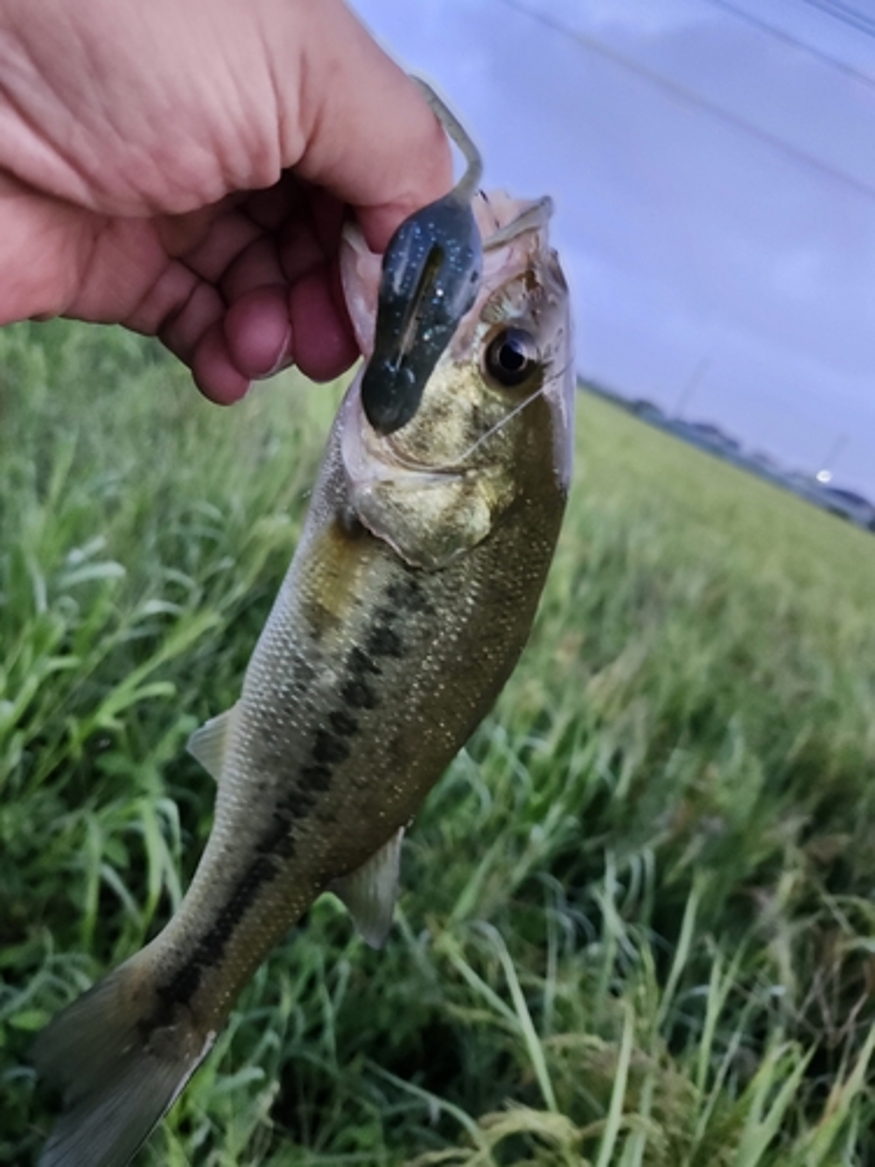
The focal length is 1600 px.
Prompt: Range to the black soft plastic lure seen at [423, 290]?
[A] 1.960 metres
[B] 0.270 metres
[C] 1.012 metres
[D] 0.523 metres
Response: B

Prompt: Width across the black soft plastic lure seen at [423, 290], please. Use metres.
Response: 0.016 metres

